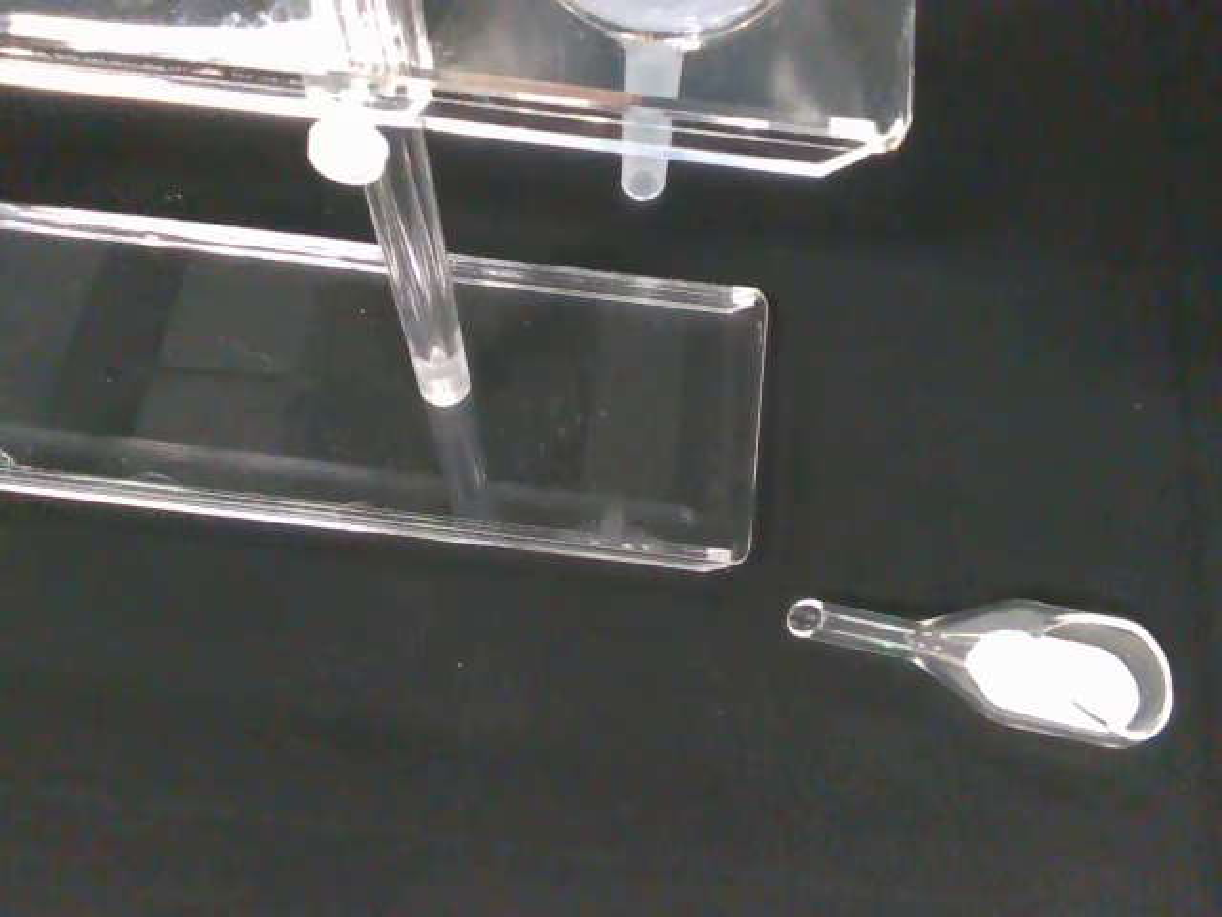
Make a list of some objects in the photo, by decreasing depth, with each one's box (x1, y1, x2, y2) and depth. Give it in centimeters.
- clear acrylic rack: [0, 0, 915, 571]; 37.1 cm
- clear scoop with powder: [787, 600, 1174, 749]; 33.7 cm
- clear glass tube: [365, 130, 472, 407]; 26.8 cm

